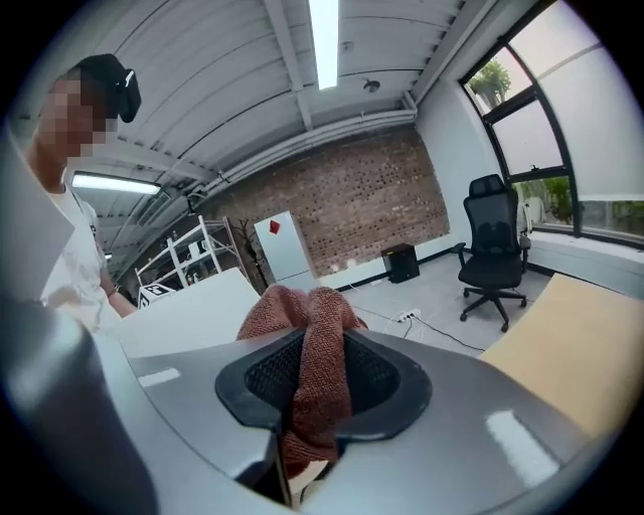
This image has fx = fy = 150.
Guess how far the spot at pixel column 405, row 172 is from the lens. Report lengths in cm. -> approx. 223.4 centimetres
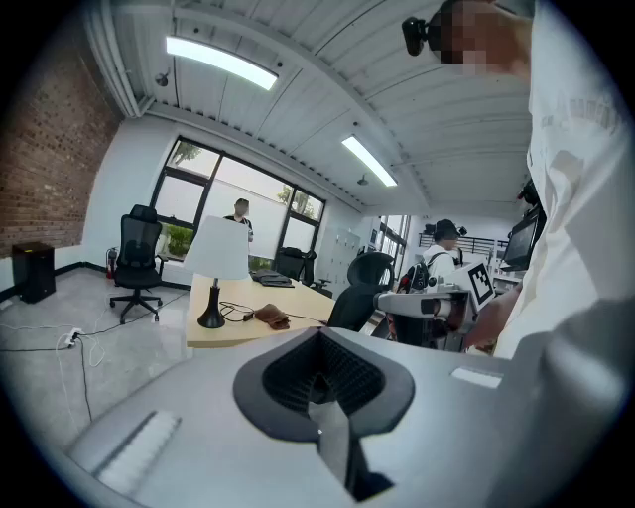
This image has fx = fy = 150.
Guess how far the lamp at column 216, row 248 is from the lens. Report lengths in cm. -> approx. 37.6 centimetres
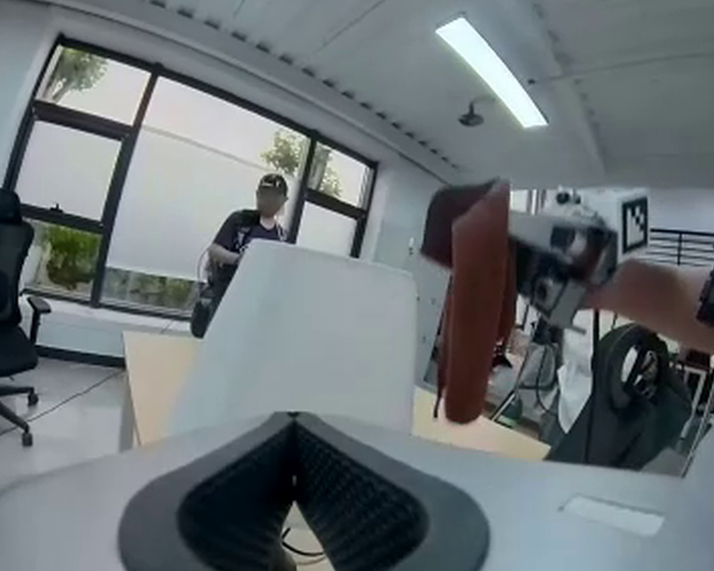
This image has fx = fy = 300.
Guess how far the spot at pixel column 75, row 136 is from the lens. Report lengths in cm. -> approx. 158.6 centimetres
